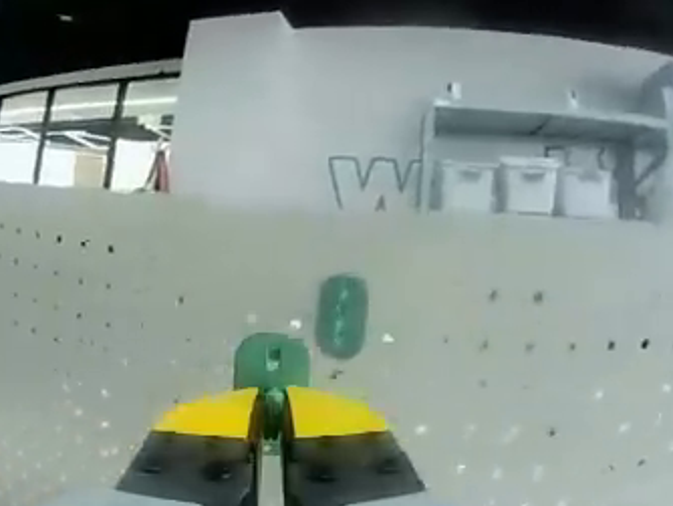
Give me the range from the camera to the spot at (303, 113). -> 275.0 centimeters
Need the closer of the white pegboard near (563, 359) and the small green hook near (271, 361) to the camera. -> the small green hook
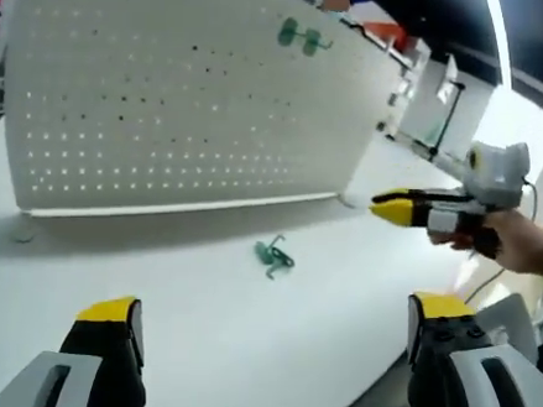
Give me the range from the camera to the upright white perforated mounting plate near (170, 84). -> 28.9 centimeters
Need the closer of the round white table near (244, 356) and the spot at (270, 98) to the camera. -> the round white table near (244, 356)
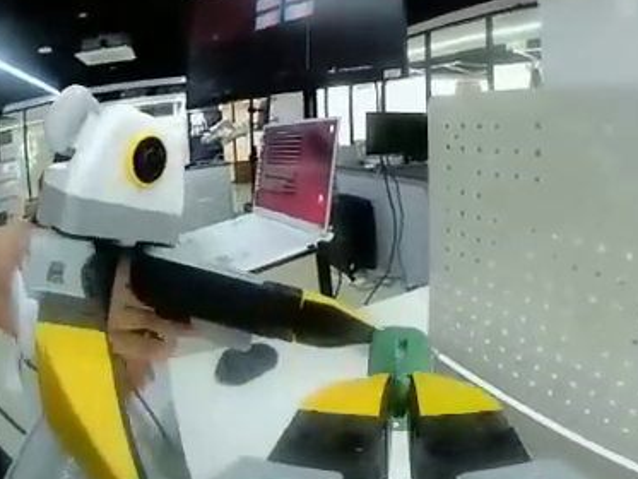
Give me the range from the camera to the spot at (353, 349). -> 55.7 centimeters
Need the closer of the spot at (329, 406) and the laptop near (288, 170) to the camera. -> the spot at (329, 406)
